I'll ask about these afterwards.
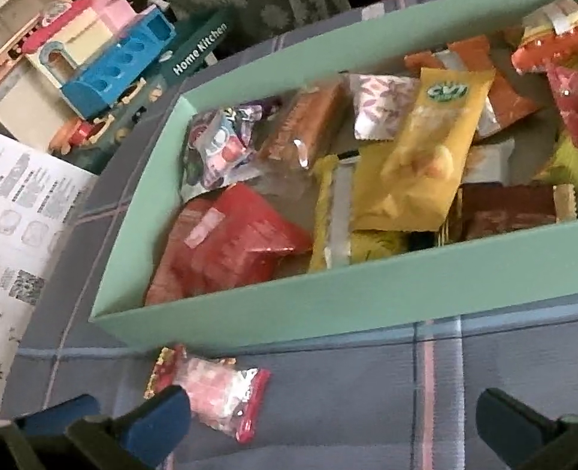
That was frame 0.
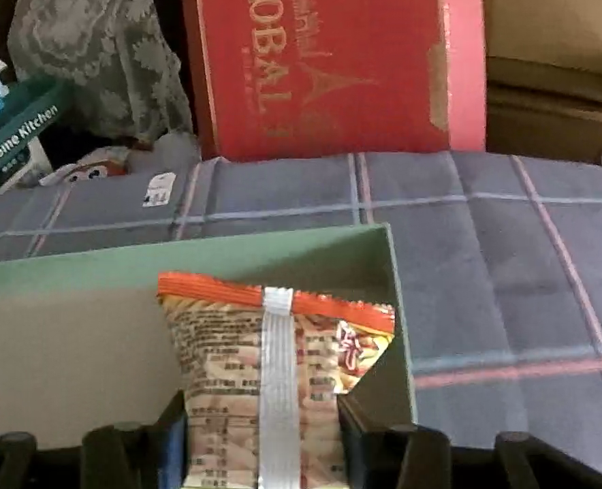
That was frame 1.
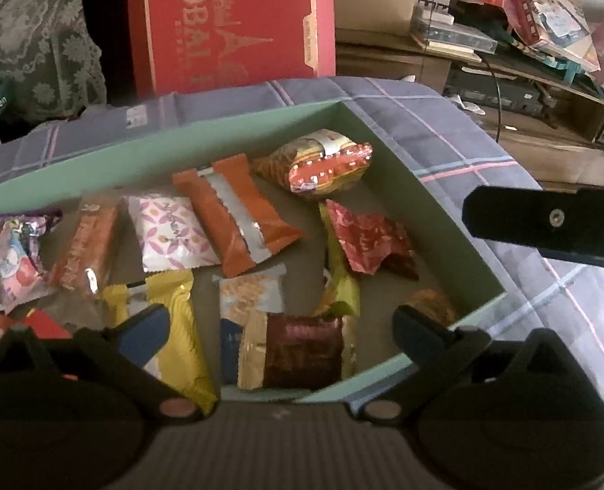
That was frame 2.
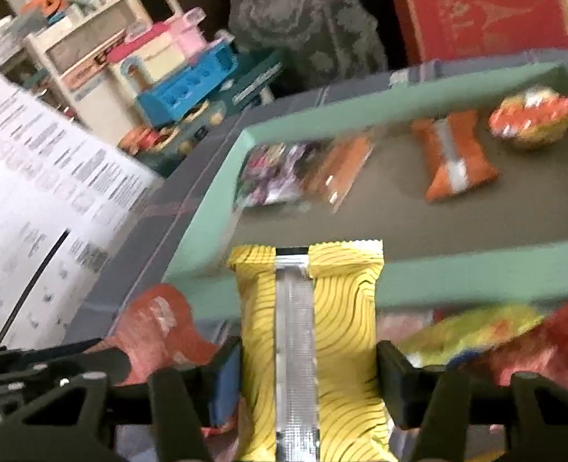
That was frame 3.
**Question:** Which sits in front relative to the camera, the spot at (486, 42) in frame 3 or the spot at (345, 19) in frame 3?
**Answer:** the spot at (486, 42) in frame 3

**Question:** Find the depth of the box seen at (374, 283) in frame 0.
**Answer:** 190 mm

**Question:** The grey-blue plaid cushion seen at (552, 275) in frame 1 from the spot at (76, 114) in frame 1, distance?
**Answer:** 1020 mm

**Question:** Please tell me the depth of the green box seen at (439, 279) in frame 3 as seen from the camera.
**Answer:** 249 mm

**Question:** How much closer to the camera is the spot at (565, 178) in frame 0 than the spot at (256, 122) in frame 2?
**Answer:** 109 mm

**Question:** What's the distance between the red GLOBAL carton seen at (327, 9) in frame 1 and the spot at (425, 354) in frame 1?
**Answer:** 382 mm

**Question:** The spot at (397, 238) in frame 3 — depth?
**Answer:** 338 mm

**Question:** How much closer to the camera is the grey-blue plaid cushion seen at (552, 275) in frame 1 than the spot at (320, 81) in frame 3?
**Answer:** 820 mm

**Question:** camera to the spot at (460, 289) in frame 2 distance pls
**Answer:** 239 mm

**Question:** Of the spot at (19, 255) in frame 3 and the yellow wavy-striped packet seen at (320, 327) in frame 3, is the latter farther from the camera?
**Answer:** no

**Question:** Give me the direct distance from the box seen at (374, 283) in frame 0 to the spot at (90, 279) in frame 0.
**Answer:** 311 mm

